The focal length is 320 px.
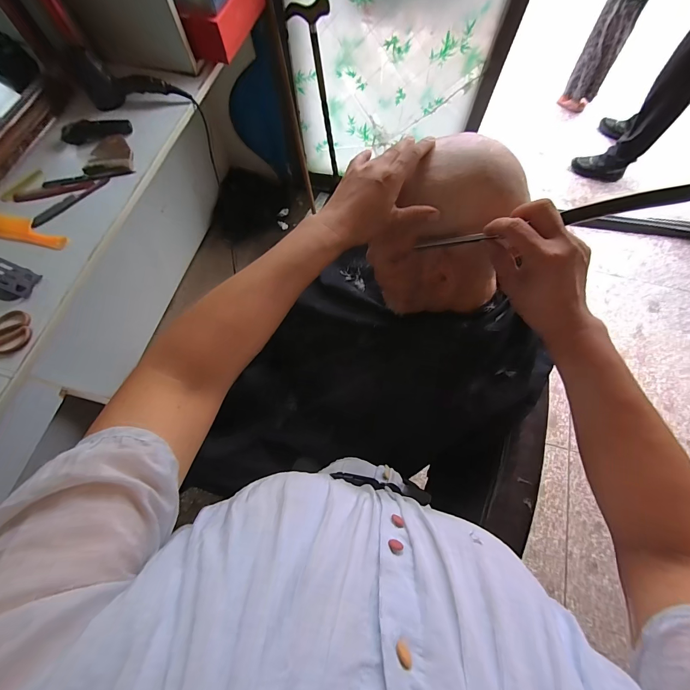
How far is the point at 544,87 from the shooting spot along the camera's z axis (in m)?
1.96

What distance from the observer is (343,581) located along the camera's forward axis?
0.18m

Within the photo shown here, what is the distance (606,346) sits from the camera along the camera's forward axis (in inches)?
11.16

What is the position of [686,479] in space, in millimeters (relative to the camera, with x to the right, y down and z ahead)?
(262, 103, 246)

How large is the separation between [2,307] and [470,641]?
0.97 metres

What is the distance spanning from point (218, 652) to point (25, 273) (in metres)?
0.89

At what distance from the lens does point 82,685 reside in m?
0.12

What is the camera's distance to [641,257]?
156.2cm

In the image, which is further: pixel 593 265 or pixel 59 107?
pixel 593 265

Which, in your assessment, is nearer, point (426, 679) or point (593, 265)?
point (426, 679)

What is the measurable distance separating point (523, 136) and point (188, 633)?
286.4cm

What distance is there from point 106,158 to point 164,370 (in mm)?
856

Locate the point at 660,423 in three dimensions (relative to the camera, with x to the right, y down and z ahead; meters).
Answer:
(0.258, 0.064, 0.262)

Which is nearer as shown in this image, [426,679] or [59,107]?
[426,679]

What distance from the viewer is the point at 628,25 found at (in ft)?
5.15

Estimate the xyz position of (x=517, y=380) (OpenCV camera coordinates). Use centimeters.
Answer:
(25.0, 5.1, 46.6)

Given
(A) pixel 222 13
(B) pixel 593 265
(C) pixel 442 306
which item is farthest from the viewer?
(B) pixel 593 265

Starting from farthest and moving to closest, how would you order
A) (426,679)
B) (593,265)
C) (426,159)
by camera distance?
(593,265)
(426,159)
(426,679)

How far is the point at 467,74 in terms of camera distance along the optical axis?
1.17 m

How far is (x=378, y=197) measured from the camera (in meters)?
0.32

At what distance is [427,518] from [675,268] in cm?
205.3

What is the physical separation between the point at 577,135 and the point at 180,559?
9.107ft

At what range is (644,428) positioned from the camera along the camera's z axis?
26.0cm
